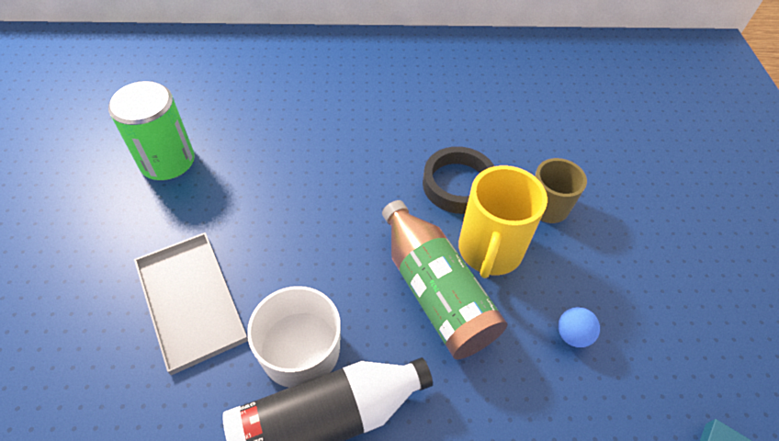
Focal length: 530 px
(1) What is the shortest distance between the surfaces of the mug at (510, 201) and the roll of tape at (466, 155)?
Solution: 15 millimeters
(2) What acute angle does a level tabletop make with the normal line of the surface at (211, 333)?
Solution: 90 deg
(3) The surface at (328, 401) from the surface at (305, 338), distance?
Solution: 108 millimeters
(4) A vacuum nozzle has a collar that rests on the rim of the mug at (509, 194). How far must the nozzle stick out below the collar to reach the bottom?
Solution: 100 millimeters
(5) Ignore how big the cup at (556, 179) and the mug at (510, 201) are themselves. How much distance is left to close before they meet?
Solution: 34 millimeters
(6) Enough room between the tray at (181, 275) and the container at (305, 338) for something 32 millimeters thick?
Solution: No
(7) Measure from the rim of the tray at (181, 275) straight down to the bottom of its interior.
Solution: 9 millimeters
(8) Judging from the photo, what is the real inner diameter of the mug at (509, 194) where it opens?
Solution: 72 millimeters
